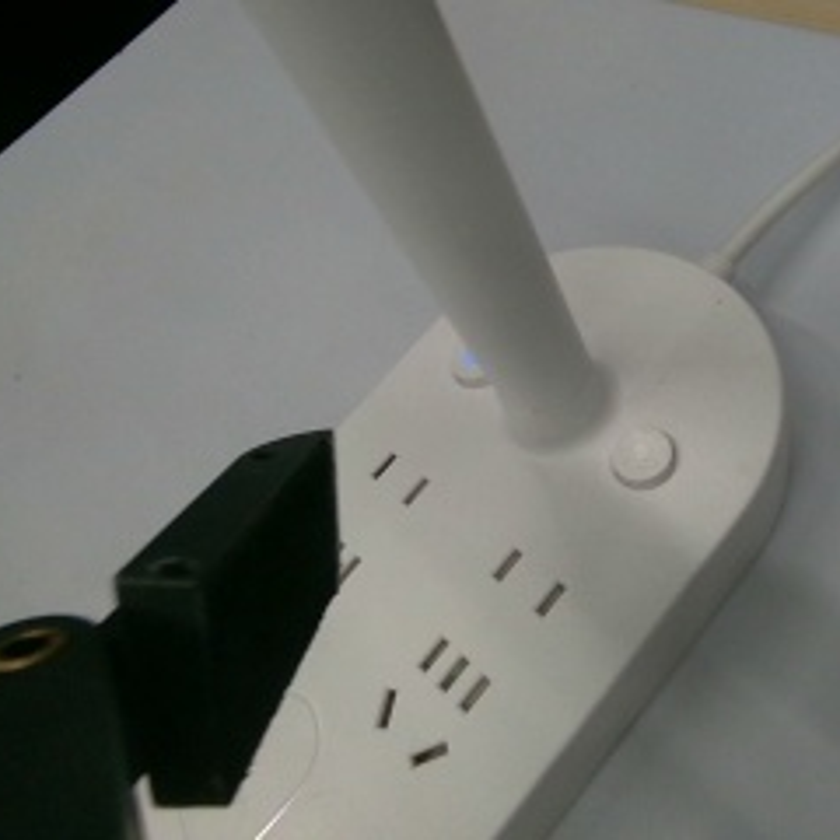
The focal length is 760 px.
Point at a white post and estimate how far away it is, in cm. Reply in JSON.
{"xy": [369, 57], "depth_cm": 9.6}
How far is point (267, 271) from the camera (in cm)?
29.2
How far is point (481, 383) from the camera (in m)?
0.190
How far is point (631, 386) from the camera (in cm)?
17.7
